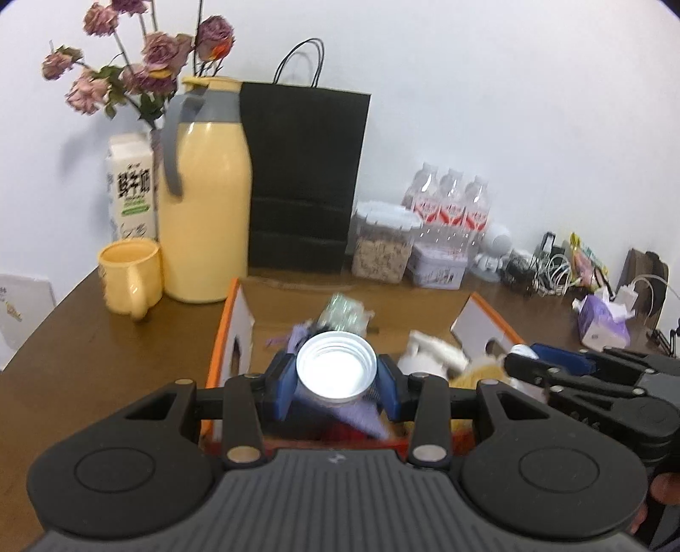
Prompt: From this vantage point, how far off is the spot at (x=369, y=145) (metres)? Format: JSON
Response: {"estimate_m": 0.597}

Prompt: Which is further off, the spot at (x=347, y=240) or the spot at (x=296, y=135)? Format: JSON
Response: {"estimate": "spot at (x=347, y=240)"}

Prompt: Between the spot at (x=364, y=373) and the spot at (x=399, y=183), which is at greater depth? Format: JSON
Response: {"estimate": "spot at (x=399, y=183)"}

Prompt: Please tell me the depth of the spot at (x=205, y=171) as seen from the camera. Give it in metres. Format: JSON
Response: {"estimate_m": 0.353}

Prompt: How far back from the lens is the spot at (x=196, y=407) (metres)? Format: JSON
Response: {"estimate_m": 0.089}

